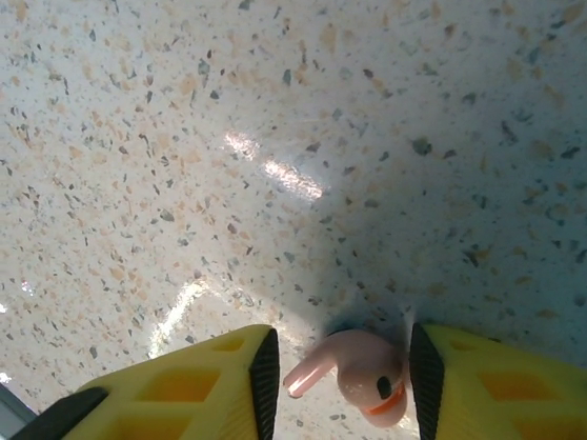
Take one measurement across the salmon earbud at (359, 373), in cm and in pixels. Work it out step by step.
Physical span ≈ 2.4 cm
Endpoints: (306, 355), (404, 389)
Span in the image = √((404 - 306)² + (389 - 355)²) = 104 px
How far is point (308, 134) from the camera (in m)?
0.087
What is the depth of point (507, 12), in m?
0.067
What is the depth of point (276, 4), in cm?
8.1
